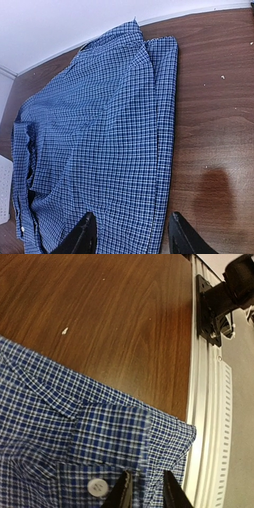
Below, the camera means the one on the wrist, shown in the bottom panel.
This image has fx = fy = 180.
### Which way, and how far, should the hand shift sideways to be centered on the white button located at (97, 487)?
0.036m left

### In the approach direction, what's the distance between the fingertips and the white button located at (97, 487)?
0.008m

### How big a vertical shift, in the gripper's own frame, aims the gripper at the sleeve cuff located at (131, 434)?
0.001m up

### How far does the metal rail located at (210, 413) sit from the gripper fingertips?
0.210m

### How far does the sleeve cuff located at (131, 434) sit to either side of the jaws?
0.012m left

